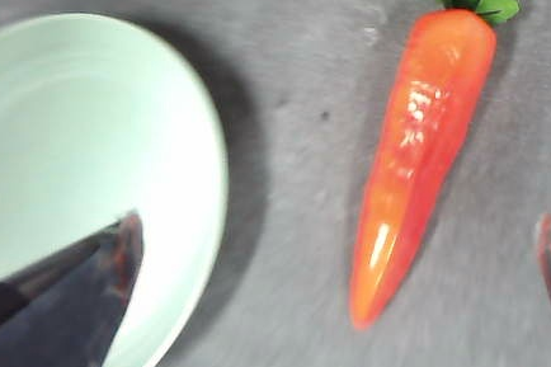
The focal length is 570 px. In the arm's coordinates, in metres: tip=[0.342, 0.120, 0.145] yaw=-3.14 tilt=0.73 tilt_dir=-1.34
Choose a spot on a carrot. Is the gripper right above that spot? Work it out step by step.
Carrot: at (423, 141)
Spot straight below the gripper: (395, 269)
Gap right in the image: about 0.015 m
Gap up in the image: about 0.051 m
Image right, in the arm's axes = (cos(yaw), sin(yaw)) = (cos(-3.14), sin(-3.14)) = (-1.000, -0.002)
Image up, in the arm's axes = (-sin(yaw), cos(yaw)) = (0.002, -1.000)
Move = gap right * image right + gap up * image up = 0.015 * (-1.000, -0.002) + 0.051 * (0.002, -1.000) = (-0.015, -0.051) m
New position = tip + move = (0.342, 0.120) + (-0.015, -0.051) = (0.327, 0.069) m
Distance to move = sqrt((-0.015)^2 + (-0.051)^2) = 0.053 m
Lined up (within 0.02 m)? 0.053 >= 0.02, so no
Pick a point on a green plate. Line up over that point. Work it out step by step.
Green plate: at (69, 186)
Spot straight below the gripper: (395, 269)
Gap right in the image: about -0.171 m
Gap up in the image: about 0.044 m
Image right, in the arm's axes = (cos(yaw), sin(yaw)) = (cos(-3.14), sin(-3.14)) = (-1.000, -0.002)
Image up, in the arm's axes = (-sin(yaw), cos(yaw)) = (0.002, -1.000)
Move = gap right * image right + gap up * image up = -0.171 * (-1.000, -0.002) + 0.044 * (0.002, -1.000) = (0.171, -0.044) m
New position = tip + move = (0.342, 0.120) + (0.171, -0.044) = (0.513, 0.076) m
Distance to move = sqrt(0.171^2 + (-0.044)^2) = 0.177 m
Lined up before the move (within 0.02 m)? 0.177 >= 0.02, so no
